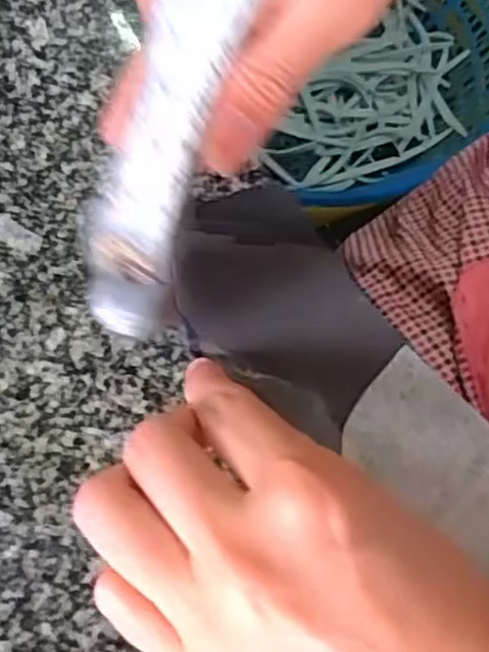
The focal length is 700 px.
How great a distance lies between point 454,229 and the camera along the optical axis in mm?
429

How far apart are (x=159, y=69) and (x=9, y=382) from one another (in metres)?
0.15

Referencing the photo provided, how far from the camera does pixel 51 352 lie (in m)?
0.26

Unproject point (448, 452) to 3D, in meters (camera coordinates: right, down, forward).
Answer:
(0.067, 0.041, 0.254)

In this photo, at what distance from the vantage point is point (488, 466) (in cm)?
25.0

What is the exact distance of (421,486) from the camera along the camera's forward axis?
0.25 meters

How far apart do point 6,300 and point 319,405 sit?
4.84 inches

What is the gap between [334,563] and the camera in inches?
7.00

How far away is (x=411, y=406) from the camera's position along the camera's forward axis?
263 mm

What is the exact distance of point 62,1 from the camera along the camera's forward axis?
292mm

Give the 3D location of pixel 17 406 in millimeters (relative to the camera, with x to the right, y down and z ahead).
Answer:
(-84, 29, 254)

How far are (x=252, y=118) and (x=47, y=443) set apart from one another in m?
0.14

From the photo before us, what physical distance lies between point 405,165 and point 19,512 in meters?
0.80

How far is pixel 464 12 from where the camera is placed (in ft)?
3.24

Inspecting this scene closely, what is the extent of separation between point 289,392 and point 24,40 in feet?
0.61

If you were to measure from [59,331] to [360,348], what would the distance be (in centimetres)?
11.3

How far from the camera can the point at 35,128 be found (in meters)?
0.28

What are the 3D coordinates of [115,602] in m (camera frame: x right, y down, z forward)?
(-0.037, 0.075, 0.201)
